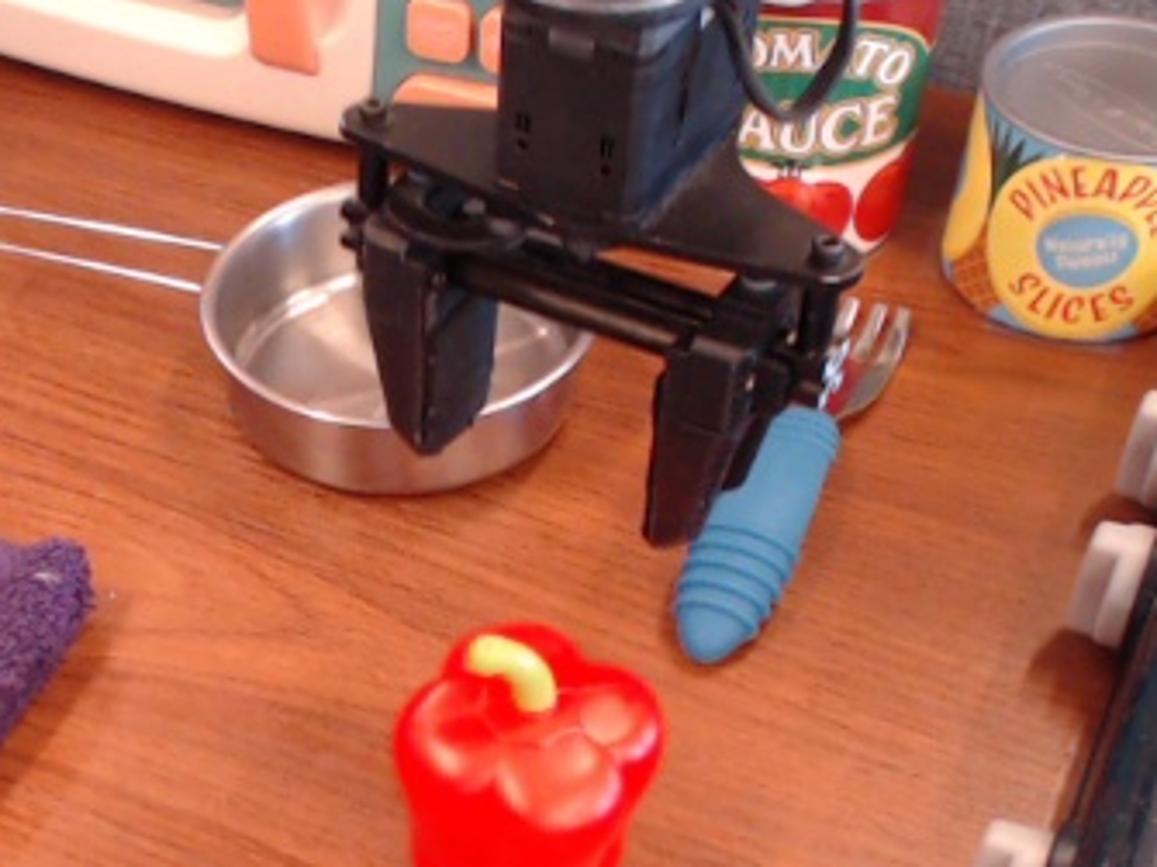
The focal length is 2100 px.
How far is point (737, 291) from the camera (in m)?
0.365
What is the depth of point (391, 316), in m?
0.400
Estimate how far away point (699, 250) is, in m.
0.356
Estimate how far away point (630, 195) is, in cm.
35.7
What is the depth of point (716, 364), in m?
0.361
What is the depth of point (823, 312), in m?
0.358
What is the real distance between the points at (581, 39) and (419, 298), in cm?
6.6
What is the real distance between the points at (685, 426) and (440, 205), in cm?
6.4
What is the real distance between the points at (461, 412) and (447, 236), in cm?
4.6
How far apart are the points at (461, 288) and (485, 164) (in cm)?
3.4
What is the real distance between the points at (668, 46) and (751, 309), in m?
0.047
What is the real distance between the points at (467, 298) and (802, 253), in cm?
7.9
